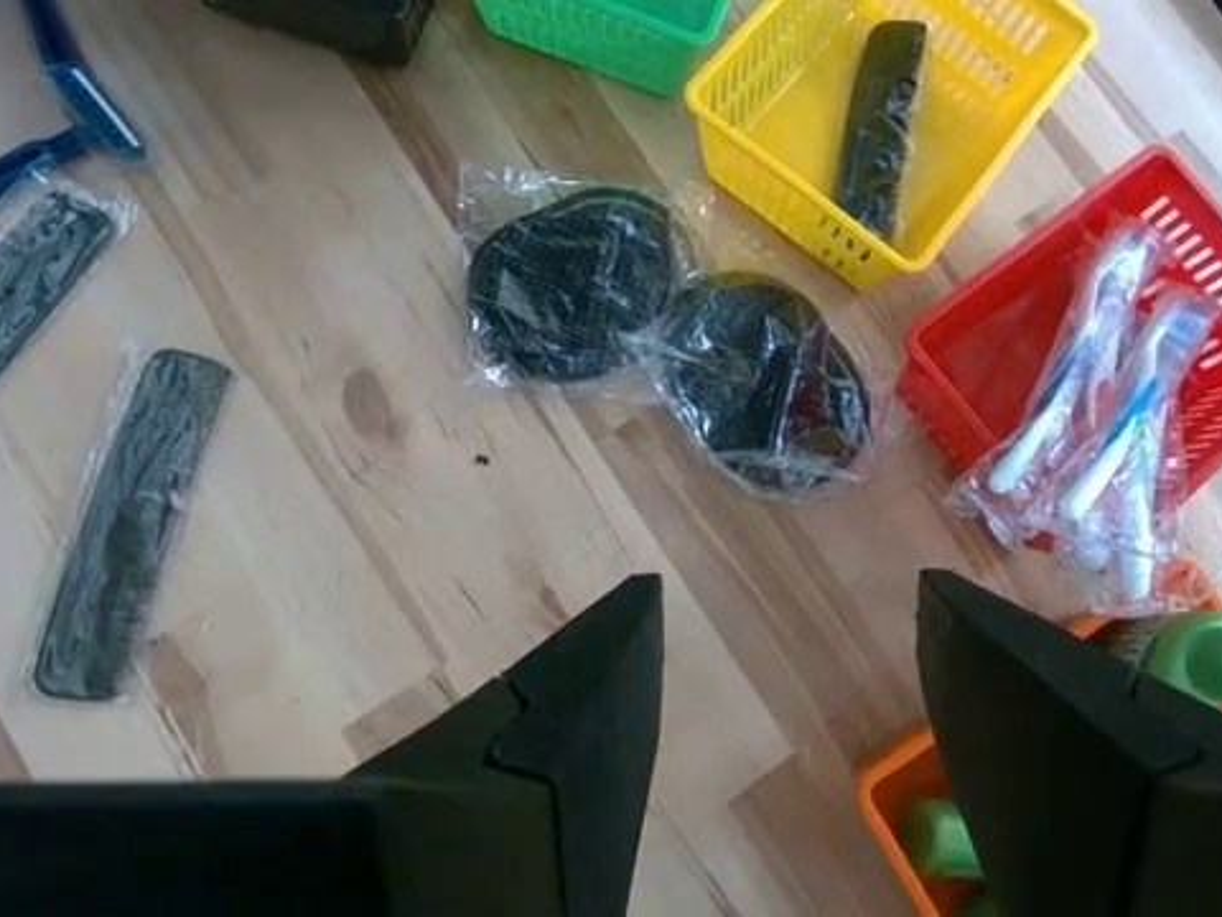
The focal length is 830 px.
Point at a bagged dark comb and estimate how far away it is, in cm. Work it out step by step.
Position in the image: (161, 436)
Edge pixels: (71, 700), (187, 355)
Span in pixels = √((187 − 71)² + (700 − 355)²) = 364 px
True span ≈ 12.8 cm
Depth = focal length × true span ÷ span in pixels = 830 × 12.8 ÷ 364 = 29.2 cm
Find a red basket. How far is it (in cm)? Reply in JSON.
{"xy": [981, 342], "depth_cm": 36.5}
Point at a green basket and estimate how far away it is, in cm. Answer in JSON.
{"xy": [637, 39], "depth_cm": 32.3}
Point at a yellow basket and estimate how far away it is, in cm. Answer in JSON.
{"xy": [767, 98], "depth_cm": 36.7}
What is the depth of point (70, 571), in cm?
28.9
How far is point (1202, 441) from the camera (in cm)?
32.8
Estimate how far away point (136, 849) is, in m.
0.04
